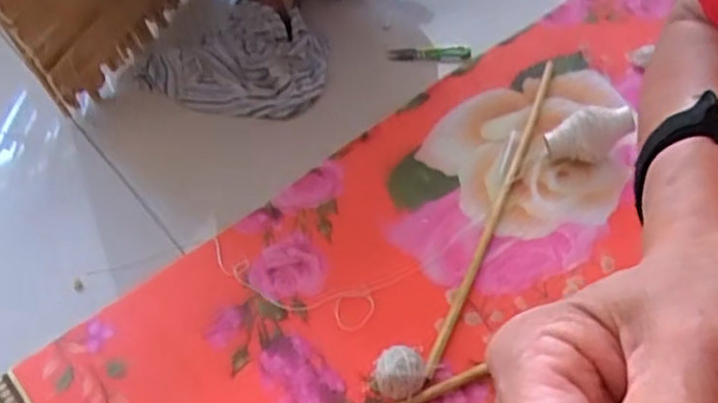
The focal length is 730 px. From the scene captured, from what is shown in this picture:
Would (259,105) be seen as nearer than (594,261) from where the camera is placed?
No

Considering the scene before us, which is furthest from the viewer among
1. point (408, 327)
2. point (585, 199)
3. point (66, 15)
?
point (66, 15)

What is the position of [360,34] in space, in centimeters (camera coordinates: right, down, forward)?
(0.2, -26.6, 116.1)

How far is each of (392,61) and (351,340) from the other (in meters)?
0.51

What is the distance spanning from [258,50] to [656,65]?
733mm

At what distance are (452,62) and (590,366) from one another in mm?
921

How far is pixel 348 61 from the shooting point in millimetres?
1086

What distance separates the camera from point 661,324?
18.8 cm

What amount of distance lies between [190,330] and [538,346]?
0.62 metres

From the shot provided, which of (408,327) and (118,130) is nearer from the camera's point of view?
(408,327)

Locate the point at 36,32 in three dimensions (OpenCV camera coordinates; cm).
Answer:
(-40.2, -21.1, 91.3)

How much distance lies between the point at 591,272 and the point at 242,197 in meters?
0.52

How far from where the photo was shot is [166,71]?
1040 millimetres

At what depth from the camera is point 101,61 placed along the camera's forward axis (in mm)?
1032

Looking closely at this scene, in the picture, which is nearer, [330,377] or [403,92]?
[330,377]

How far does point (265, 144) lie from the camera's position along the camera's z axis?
40.88 inches

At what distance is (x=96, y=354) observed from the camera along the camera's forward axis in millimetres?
743

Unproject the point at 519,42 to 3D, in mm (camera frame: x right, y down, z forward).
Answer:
(242, -240, 1105)

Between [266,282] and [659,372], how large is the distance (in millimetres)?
645

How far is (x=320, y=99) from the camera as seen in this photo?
40.59 inches

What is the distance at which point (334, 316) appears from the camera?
75.9 cm

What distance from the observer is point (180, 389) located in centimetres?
71.4

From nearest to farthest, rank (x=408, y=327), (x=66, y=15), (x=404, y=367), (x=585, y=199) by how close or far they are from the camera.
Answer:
(x=404, y=367) < (x=408, y=327) < (x=585, y=199) < (x=66, y=15)
